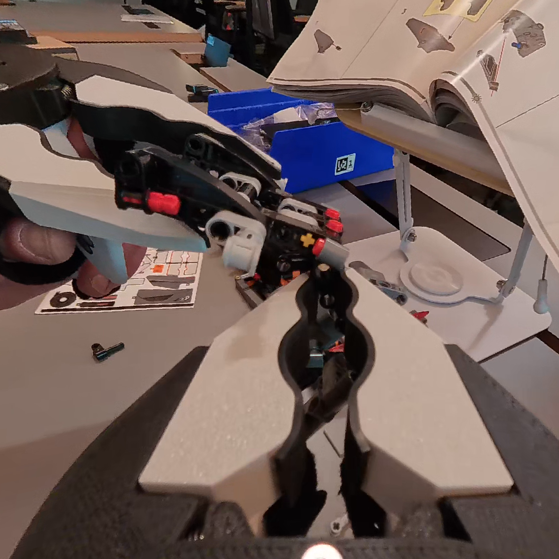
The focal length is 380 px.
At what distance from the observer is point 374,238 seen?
50.9 cm

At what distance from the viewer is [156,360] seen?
0.355m

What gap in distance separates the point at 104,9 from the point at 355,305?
8.764 ft

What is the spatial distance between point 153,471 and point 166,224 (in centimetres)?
8.7

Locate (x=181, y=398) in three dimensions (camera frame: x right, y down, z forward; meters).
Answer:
(-0.020, 0.025, 0.081)

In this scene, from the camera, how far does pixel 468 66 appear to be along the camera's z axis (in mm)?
242

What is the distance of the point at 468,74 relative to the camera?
23.9 cm

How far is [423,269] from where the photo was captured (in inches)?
17.16

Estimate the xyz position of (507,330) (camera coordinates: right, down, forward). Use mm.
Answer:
(240, 53, 364)

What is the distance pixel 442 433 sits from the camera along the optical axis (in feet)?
0.218

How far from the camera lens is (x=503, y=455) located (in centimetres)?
6.1

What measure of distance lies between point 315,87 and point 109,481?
406 millimetres

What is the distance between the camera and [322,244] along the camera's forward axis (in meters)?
0.118

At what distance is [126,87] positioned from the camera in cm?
19.2

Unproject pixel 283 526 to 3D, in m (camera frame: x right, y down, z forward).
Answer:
(0.004, 0.161, 0.237)
